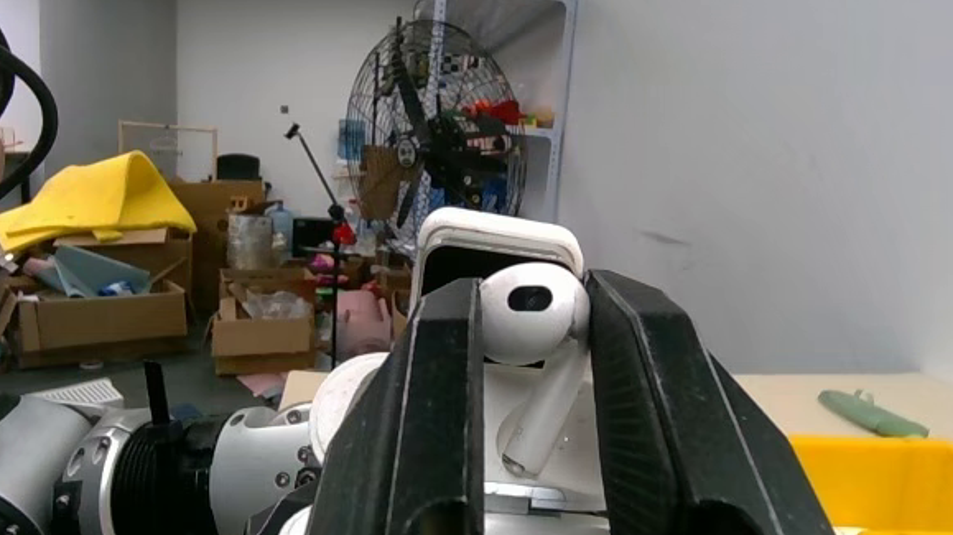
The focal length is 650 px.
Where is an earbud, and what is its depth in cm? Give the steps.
Position in the image: (534, 303)
Edges: (534, 264), (534, 474)
Span in pixels = 474 - 264 = 210 px
Actual span ≈ 3.4 cm
Depth = focal length · actual span / span in pixels = 650 · 3.4 / 210 = 10.5 cm
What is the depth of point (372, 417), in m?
0.065
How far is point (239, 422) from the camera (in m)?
0.261
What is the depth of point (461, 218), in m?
0.149
